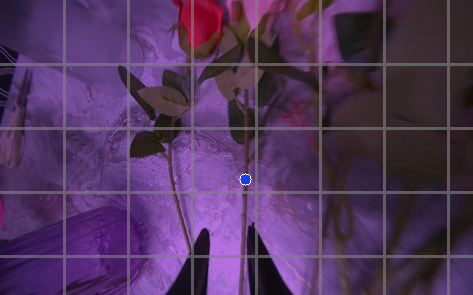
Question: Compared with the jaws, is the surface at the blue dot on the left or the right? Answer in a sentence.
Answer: I'd say right.

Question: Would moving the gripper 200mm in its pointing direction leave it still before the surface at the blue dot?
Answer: no

